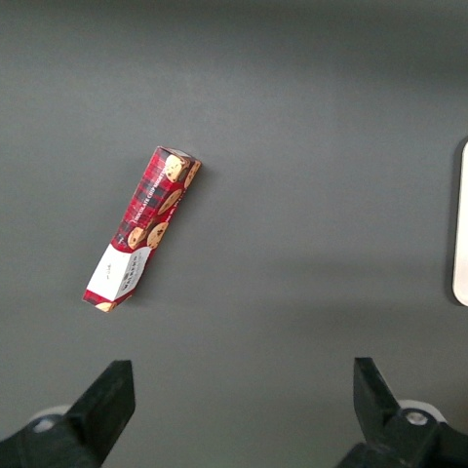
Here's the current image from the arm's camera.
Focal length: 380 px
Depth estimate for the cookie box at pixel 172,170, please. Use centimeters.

About 44.3 centimeters.

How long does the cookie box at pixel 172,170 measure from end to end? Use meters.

0.226 meters, roughly.

